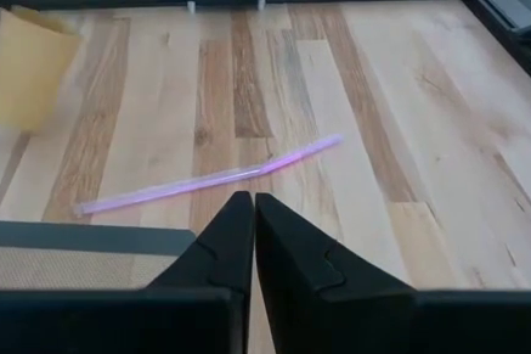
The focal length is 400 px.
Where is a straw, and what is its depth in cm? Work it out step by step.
Pixel: (215, 178)
Endpoints: (83, 214), (340, 143)
Span in the image = √((340 − 83)² + (214 − 143)²) = 267 px
True span ≈ 25.4 cm
Distance from the camera = focal length × true span / span in the image = 400 × 25.4 / 267 = 38.1 cm
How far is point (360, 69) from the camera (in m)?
0.48
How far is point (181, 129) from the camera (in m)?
0.42
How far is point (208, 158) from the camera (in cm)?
39.0
